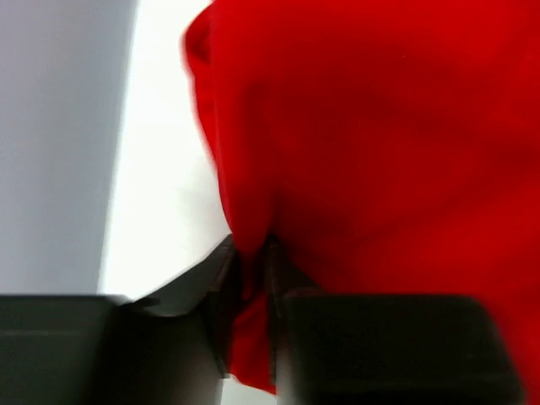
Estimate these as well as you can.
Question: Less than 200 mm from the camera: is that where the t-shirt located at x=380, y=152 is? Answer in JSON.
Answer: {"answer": true}

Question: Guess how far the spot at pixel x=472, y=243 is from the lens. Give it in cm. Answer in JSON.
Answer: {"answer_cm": 12.4}

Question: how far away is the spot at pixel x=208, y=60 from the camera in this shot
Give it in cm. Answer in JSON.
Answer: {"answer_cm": 13.1}

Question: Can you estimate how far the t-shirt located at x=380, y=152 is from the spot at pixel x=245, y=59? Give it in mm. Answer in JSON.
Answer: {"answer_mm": 62}

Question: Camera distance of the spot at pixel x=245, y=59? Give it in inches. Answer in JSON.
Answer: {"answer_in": 4.8}

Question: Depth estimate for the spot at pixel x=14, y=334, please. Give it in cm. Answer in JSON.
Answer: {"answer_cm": 3.3}

